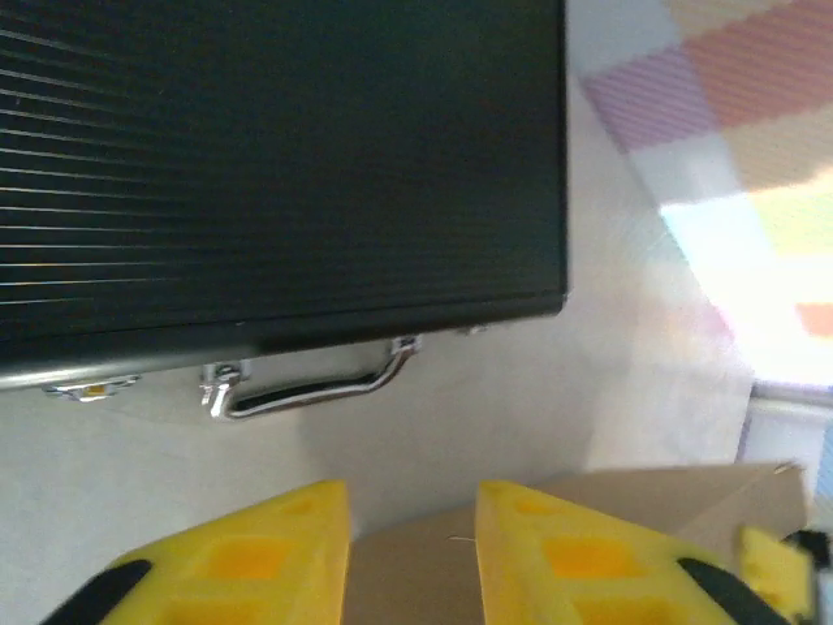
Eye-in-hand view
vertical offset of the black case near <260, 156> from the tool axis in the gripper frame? 1.7 inches up.
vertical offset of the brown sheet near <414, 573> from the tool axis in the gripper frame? 5.5 inches down.
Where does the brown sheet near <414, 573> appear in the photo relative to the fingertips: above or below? Below.
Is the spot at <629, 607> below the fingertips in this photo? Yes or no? Yes.
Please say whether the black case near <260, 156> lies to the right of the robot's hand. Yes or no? No.
